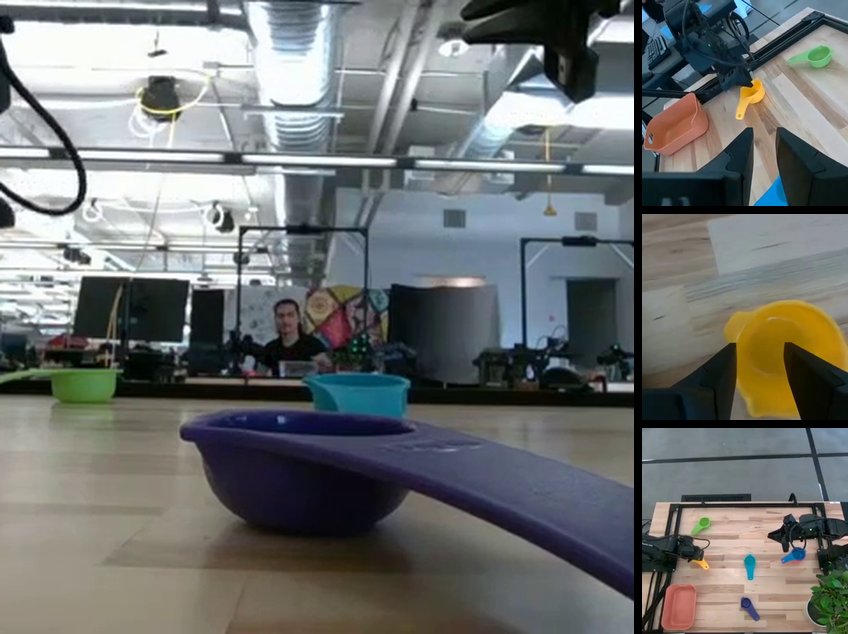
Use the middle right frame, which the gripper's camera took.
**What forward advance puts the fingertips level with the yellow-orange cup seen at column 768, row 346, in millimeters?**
29 mm

